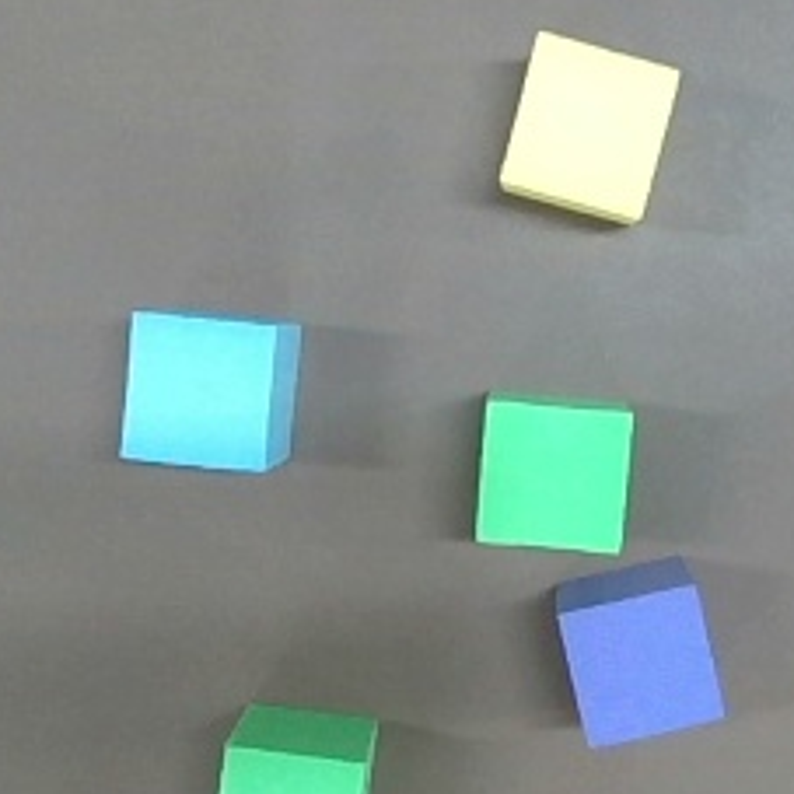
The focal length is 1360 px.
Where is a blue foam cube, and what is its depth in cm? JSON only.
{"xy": [211, 376], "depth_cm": 54.7}
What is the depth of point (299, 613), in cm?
62.1
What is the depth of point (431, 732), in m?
0.63
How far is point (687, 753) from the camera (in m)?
0.63
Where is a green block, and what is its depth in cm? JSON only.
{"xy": [299, 767], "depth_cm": 56.6}
